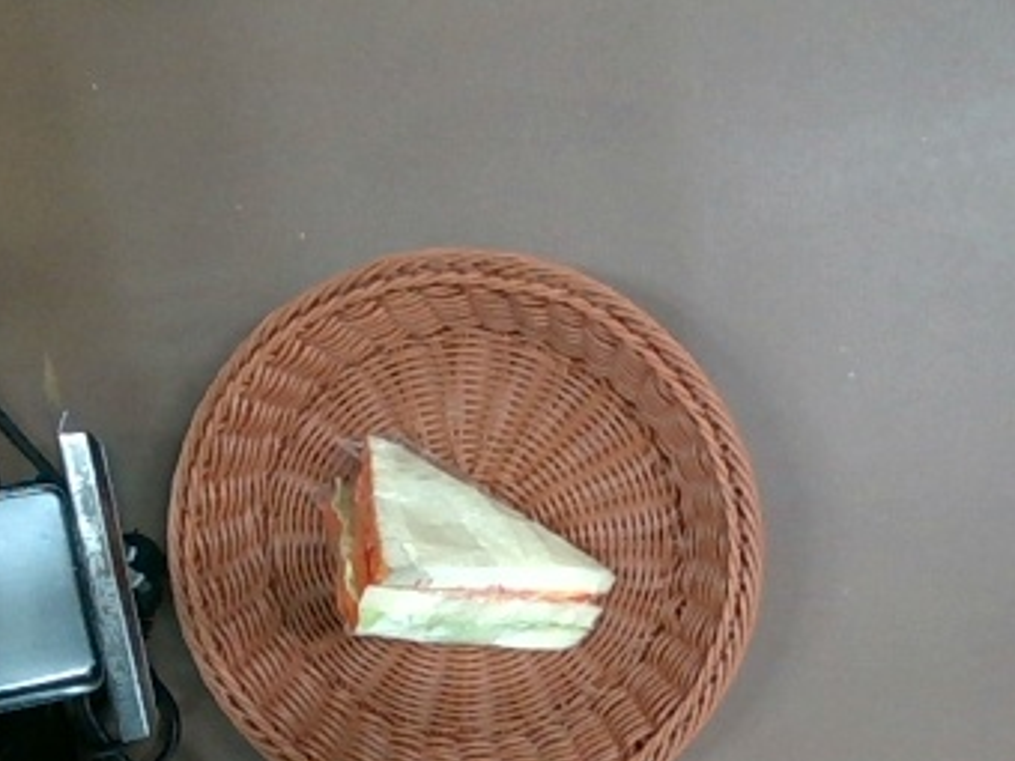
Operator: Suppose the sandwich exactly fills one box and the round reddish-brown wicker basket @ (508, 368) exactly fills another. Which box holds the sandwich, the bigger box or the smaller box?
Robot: the smaller box
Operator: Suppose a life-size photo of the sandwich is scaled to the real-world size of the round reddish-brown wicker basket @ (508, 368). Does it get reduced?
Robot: no
